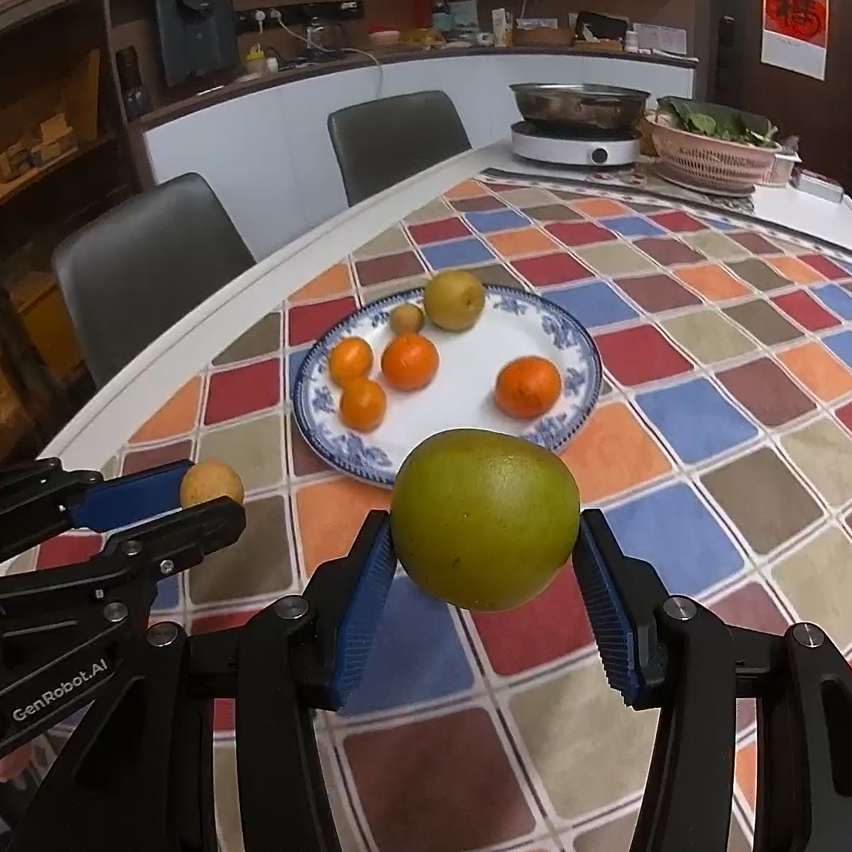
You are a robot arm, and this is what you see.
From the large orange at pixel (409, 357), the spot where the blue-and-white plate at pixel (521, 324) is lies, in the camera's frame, 80 millimeters right, 33 millimeters up and 64 millimeters forward.
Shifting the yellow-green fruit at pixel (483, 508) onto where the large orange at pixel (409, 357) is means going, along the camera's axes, 50 millimeters left, 51 millimeters up and 206 millimeters forward.
